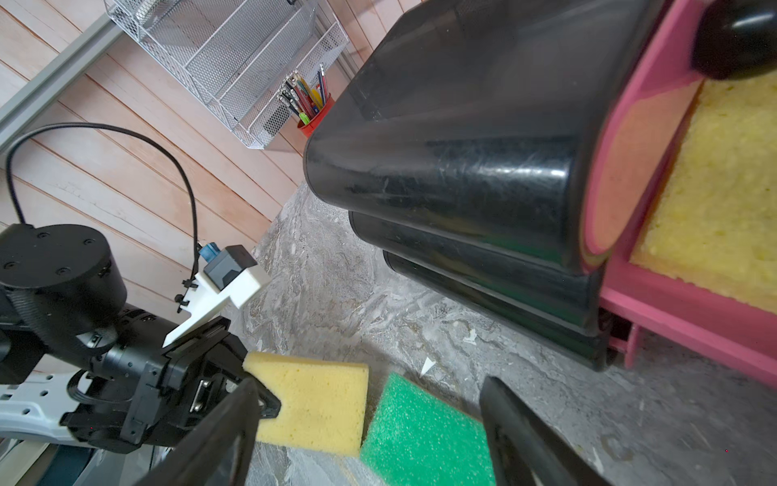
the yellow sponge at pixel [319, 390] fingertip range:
17 cm
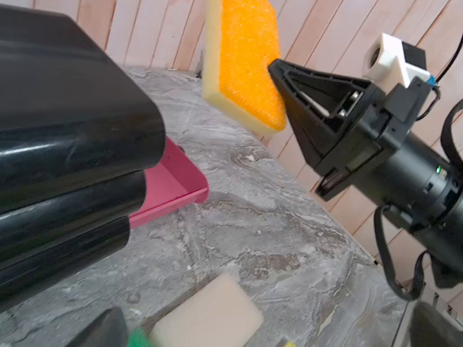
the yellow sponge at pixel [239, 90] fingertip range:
13 cm
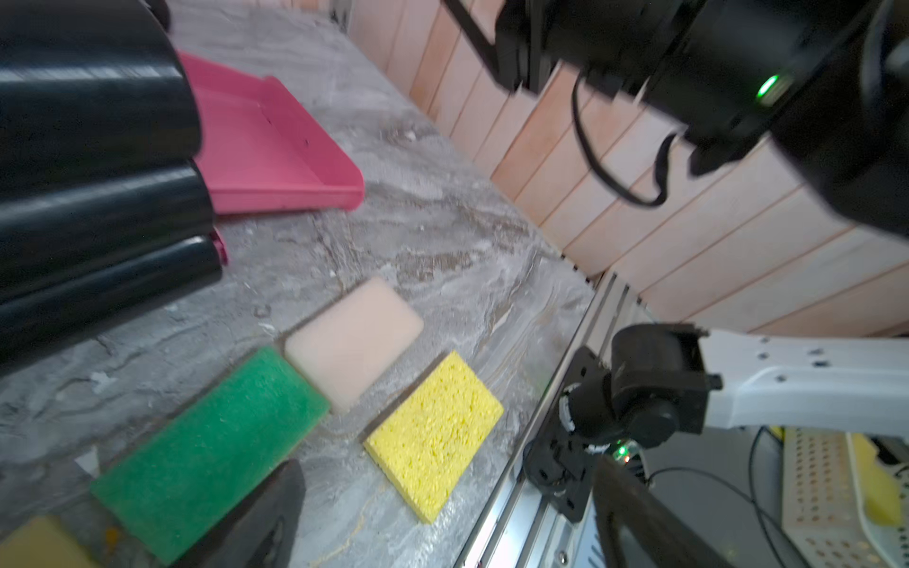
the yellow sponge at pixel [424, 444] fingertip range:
19 cm
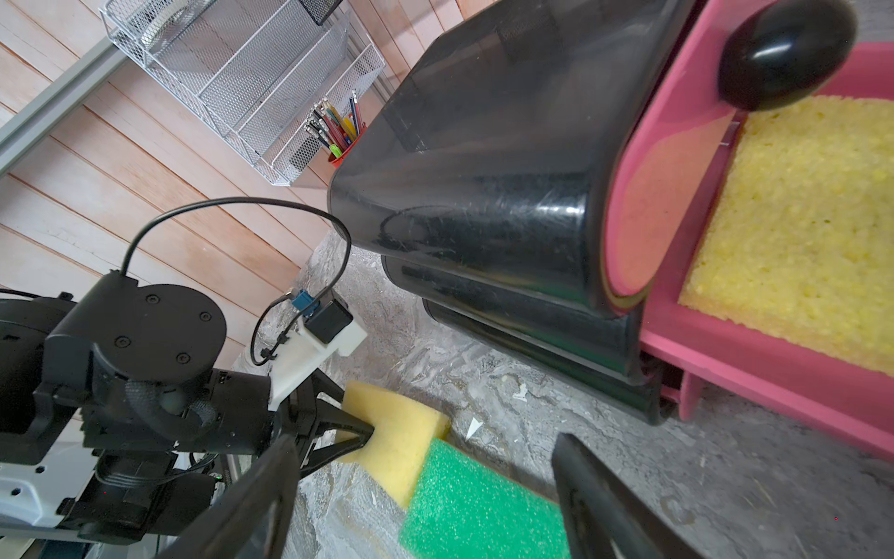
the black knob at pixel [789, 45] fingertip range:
16 cm
